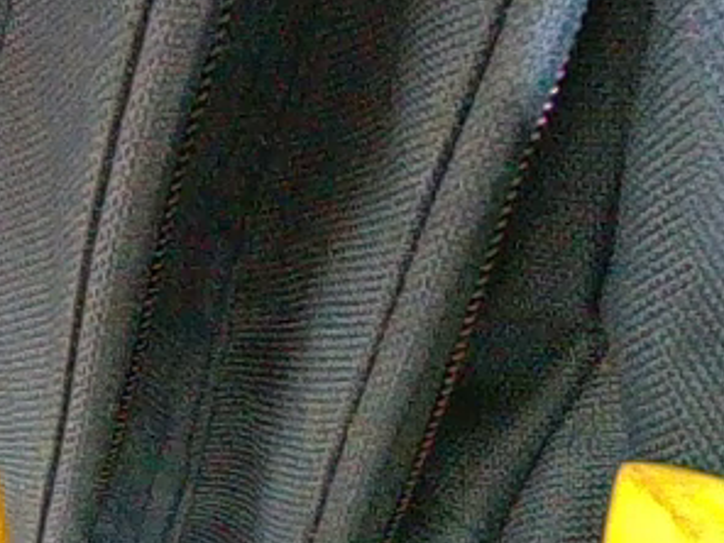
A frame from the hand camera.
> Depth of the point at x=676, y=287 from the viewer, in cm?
The point at x=676, y=287 is at a depth of 9.1 centimetres.
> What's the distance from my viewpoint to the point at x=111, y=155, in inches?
The camera sees the point at x=111, y=155 at a depth of 3.5 inches.
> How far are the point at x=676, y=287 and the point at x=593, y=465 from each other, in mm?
Going straight from the point at x=676, y=287 to the point at x=593, y=465 covers 29 millimetres.
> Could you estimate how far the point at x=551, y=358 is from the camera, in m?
From the lens, the point at x=551, y=358 is about 0.111 metres away.
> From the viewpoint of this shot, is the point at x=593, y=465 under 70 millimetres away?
nope
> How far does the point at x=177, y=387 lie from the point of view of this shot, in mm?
The point at x=177, y=387 is at a depth of 120 millimetres.
